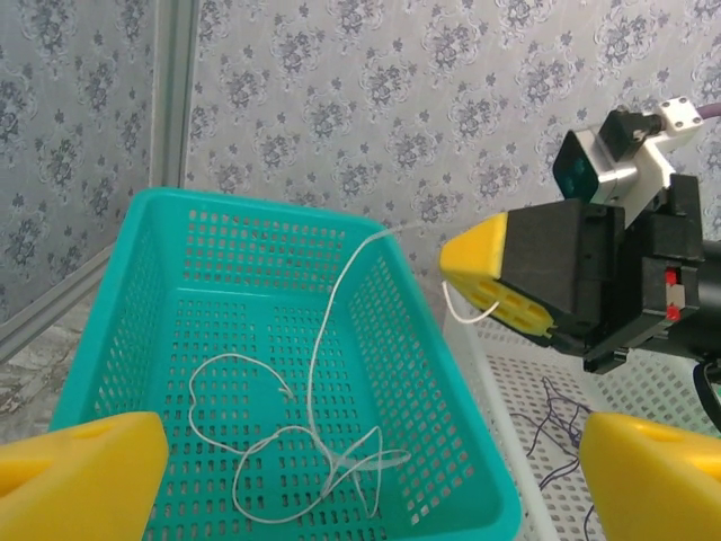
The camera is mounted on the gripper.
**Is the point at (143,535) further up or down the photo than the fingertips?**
The point at (143,535) is further down in the photo.

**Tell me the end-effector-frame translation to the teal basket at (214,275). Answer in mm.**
Move 169 millimetres left, 139 millimetres down and 358 millimetres forward.

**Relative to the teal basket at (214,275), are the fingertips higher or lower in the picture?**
In the picture, the fingertips appear lower than the teal basket at (214,275).

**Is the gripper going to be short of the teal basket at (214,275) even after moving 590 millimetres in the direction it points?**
nope

